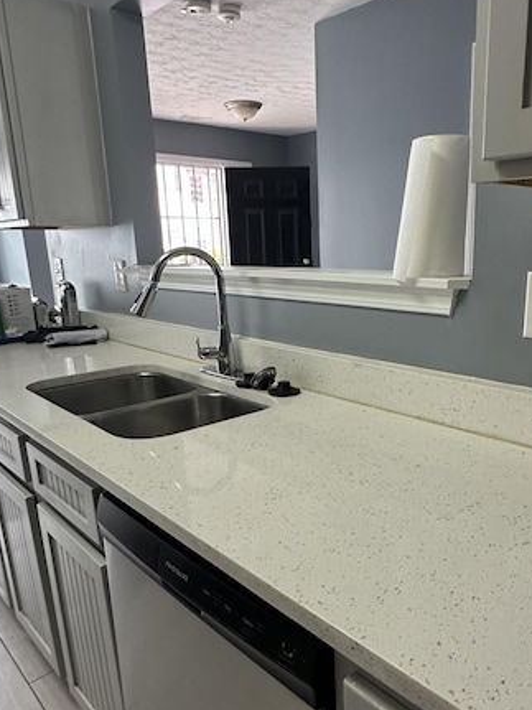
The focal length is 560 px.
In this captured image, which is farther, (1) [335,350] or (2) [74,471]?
(1) [335,350]

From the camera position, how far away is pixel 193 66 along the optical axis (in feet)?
13.8

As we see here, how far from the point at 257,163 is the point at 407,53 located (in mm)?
4087

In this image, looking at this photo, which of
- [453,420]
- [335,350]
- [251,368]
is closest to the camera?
[453,420]

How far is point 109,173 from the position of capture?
8.38ft

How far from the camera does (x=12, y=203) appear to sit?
2.52 meters

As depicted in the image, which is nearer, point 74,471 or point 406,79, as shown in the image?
point 74,471

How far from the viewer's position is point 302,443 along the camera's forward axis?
46.9 inches

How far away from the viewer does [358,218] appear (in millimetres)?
3380

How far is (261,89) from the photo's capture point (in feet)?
15.8

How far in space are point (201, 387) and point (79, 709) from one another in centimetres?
101

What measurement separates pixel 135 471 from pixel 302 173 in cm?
359

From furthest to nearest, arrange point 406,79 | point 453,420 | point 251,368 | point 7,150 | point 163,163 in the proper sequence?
point 163,163 > point 406,79 > point 7,150 > point 251,368 > point 453,420

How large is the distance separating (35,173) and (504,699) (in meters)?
2.49

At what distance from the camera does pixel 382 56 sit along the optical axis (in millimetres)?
3016

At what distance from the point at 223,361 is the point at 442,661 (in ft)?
4.35

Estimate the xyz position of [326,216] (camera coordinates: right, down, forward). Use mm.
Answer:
(423, -868, 3608)

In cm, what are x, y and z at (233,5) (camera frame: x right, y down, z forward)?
(-13, -180, 308)

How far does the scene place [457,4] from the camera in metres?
2.61

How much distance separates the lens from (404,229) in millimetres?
1258

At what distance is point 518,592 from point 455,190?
861 mm

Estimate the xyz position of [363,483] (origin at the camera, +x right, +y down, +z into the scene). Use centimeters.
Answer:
(18, 23, 97)

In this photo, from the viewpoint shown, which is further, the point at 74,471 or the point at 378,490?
the point at 74,471
